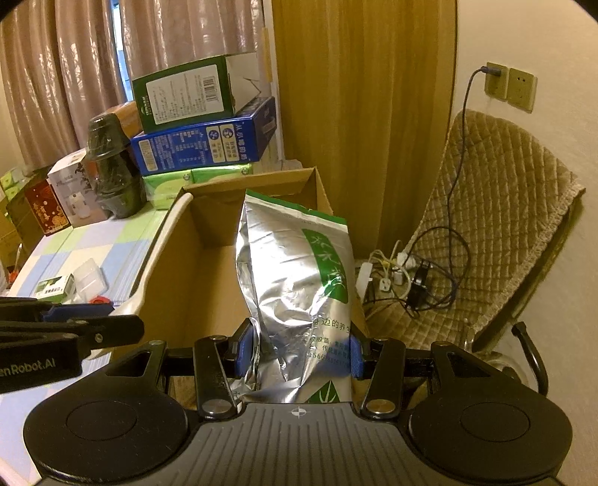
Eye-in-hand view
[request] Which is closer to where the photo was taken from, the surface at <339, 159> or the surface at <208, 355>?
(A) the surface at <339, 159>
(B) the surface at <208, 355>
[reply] B
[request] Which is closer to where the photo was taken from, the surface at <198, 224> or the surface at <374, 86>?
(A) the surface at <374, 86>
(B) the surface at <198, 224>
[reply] B
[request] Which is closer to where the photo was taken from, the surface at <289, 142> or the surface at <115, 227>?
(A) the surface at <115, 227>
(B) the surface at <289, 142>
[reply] A
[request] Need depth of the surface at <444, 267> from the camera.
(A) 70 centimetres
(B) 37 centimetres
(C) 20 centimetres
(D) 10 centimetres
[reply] A
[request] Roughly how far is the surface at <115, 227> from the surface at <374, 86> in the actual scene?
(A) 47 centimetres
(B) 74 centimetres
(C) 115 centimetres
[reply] B
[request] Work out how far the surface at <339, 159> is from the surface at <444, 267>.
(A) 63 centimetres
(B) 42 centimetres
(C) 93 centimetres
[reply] B
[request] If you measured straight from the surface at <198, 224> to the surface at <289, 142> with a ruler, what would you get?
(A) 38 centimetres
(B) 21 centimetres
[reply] A
